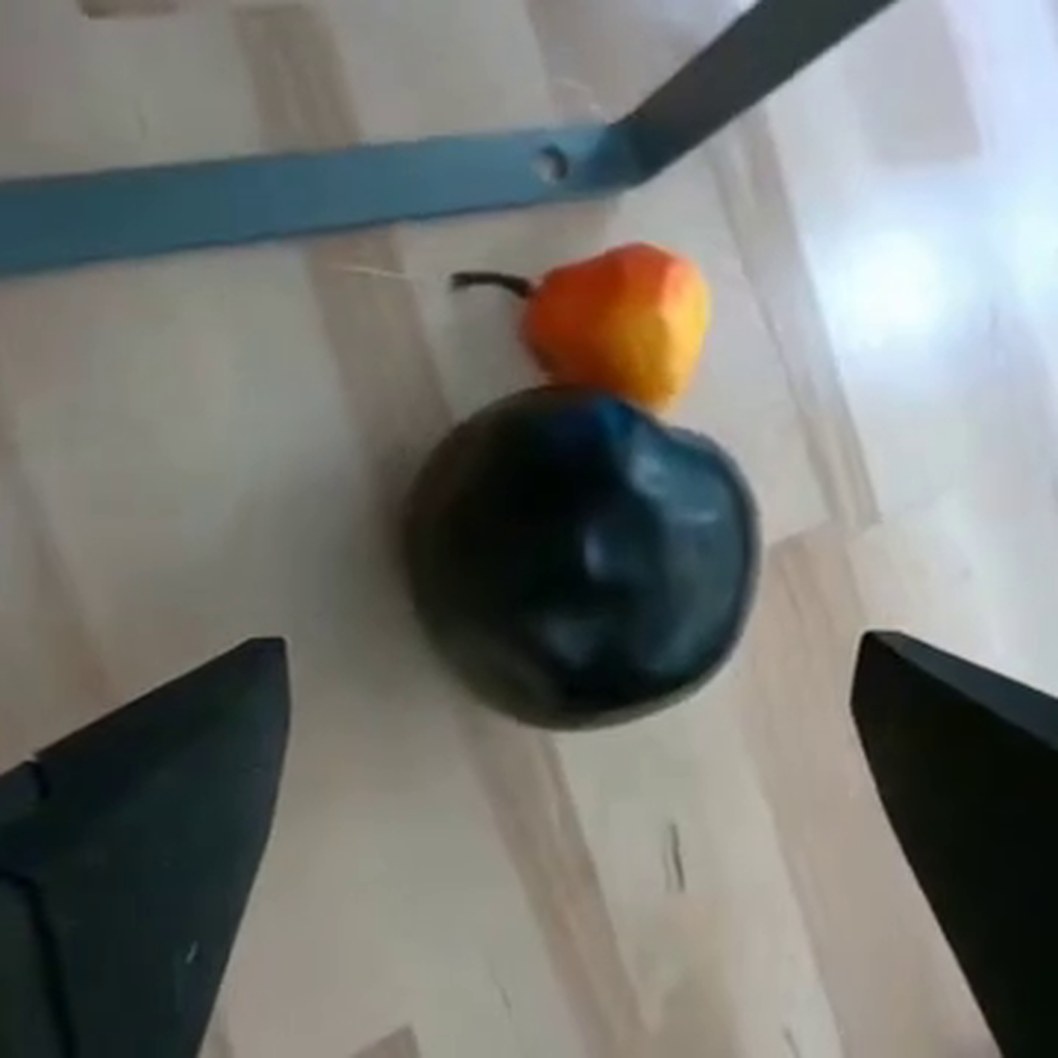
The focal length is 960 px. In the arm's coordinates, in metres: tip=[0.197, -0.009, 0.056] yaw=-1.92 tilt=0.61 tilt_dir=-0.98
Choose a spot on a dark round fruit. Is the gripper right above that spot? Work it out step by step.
Dark round fruit: at (580, 504)
Spot straight below the gripper: (453, 675)
Error right in the picture ≈ 0.012 m
Error up in the picture ≈ 0.026 m
Picture right, in the arm's axes = (cos(yaw), sin(yaw)) = (cos(-1.92), sin(-1.92)) = (-0.342, -0.940)
Picture up, in the arm's axes = (-sin(yaw), cos(yaw)) = (0.940, -0.342)
Move = error right × picture right + error up × picture up = 0.012 × (-0.342, -0.940) + 0.026 × (0.940, -0.342) = (0.020, -0.020) m
Target = tip + move = (0.197, -0.009) + (0.020, -0.020) = (0.217, -0.029) m
Length of the move = √(0.020² + (-0.020)²) = 0.028 m
Lined up (within 0.02 m)? 0.028 ≥ 0.02, so no
